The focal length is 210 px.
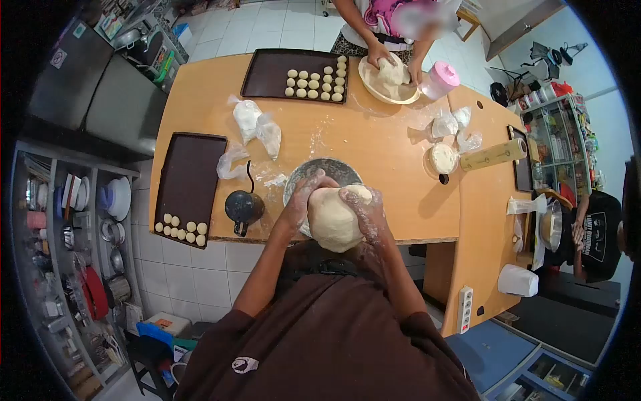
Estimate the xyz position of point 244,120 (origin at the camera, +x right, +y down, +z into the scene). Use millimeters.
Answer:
(-259, -279, 577)

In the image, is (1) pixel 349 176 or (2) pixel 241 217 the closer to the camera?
(2) pixel 241 217

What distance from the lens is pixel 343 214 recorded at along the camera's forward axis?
1.206 ft

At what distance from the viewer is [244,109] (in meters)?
0.56

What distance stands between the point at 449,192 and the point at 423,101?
1.234ft

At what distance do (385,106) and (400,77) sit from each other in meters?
0.14

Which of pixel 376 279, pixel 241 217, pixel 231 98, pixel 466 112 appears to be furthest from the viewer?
pixel 466 112

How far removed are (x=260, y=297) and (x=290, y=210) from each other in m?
0.16

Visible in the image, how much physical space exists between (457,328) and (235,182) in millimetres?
1063

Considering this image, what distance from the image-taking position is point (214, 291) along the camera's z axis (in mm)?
1264

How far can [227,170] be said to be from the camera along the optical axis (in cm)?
55.8

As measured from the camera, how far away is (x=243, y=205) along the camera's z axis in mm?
495

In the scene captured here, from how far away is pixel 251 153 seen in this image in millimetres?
608

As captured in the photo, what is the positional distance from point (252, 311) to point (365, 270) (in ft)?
0.80

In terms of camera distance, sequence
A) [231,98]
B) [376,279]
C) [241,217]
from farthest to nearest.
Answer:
[231,98] > [241,217] > [376,279]

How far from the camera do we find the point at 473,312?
0.70m

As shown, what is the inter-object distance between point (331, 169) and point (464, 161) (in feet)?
1.77

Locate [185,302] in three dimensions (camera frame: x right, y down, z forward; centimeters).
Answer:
(-111.8, 75.3, 123.8)

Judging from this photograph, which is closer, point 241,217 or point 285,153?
point 241,217

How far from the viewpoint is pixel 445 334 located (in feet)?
2.19

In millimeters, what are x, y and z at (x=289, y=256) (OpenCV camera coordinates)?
(-84, 112, 465)

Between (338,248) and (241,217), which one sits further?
(241,217)

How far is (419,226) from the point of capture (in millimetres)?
655
